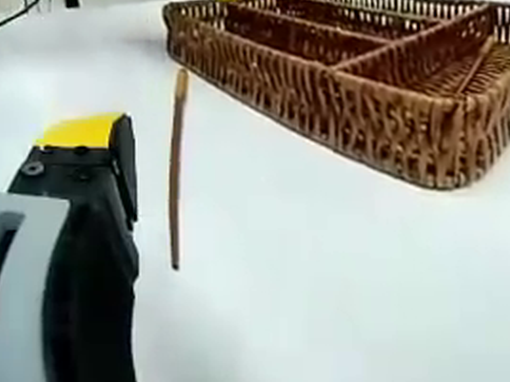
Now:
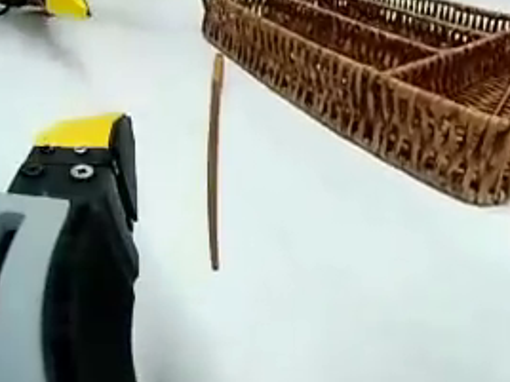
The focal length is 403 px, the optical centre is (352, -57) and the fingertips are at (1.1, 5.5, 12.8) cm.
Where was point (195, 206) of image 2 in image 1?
[156, 211]
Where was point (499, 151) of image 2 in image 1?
[449, 132]
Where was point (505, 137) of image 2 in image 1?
[452, 118]
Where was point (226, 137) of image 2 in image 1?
[188, 146]
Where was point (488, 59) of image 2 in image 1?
[447, 45]
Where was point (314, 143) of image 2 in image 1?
[275, 143]
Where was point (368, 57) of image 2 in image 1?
[324, 56]
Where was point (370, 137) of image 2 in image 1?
[326, 133]
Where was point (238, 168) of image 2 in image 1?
[200, 173]
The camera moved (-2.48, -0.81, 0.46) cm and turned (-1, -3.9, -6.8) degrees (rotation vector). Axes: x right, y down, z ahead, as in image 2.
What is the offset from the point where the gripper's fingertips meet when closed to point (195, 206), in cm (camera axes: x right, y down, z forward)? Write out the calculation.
In image 1: (156, 211)
Lens distortion: too large to triangulate
Estimated depth ≈ 15.7 cm
Right of the camera ≈ -7.8 cm
Down from the camera ≈ 13.1 cm
From the fingertips = (right, down, depth) − fingertips = (-7.8, 13.1, 15.7) − (1.1, 5.5, 12.8) = (-8.9, 7.6, 2.9) cm
Is that point where the fingertips would close? no
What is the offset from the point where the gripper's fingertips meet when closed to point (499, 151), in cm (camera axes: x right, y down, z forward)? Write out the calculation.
In image 1: (449, 132)
Lens distortion: too large to triangulate
Estimated depth ≈ 16.9 cm
Right of the camera ≈ 7.2 cm
Down from the camera ≈ 10.2 cm
From the fingertips = (right, down, depth) − fingertips = (7.2, 10.2, 16.9) − (1.1, 5.5, 12.8) = (6.1, 4.7, 4.1) cm
Is that point where the fingertips would close? no
